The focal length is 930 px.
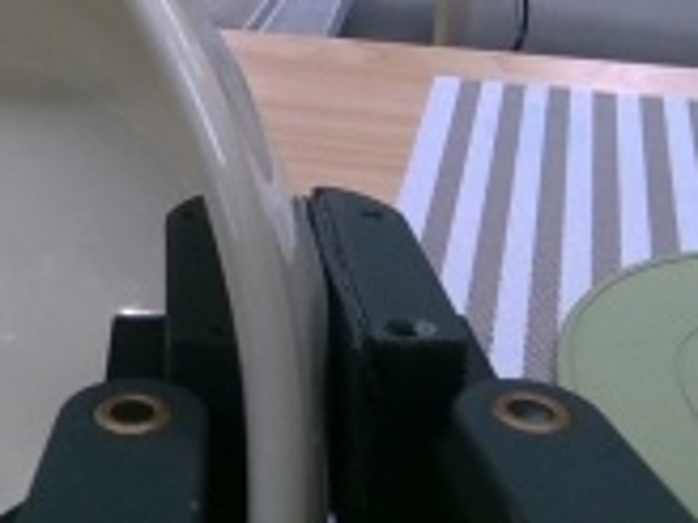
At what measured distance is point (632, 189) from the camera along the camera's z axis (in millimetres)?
434

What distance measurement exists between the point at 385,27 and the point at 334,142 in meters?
1.52

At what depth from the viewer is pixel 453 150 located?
45.7cm

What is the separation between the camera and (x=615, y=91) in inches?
20.05

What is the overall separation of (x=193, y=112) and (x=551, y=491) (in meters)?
0.04

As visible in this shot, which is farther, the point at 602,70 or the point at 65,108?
the point at 602,70

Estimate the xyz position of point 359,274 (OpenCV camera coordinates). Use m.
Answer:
(0.001, 0.001, 0.087)

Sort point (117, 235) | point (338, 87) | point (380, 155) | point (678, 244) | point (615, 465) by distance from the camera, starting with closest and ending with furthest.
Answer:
point (615, 465) → point (117, 235) → point (678, 244) → point (380, 155) → point (338, 87)

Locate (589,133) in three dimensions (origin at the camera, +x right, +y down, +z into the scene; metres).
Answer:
(0.115, -0.063, 0.473)

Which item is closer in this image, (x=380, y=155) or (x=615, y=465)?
(x=615, y=465)

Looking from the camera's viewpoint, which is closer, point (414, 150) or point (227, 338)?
point (227, 338)

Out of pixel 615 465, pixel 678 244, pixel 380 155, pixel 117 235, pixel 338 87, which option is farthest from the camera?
pixel 338 87

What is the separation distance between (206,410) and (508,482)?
0.075ft

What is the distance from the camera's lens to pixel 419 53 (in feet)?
1.78

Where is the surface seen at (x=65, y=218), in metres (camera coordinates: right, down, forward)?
(-0.046, -0.007, 0.147)

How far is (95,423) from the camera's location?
6.9cm

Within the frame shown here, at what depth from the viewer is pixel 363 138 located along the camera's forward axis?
465 mm

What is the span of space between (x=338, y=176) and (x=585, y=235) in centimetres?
11.1

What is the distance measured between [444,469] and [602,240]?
34.5cm

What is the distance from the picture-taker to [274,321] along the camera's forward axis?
75 millimetres

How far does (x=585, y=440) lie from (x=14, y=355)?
111mm

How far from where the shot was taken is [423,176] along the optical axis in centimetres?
43.8

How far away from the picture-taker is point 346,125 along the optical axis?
0.47 meters
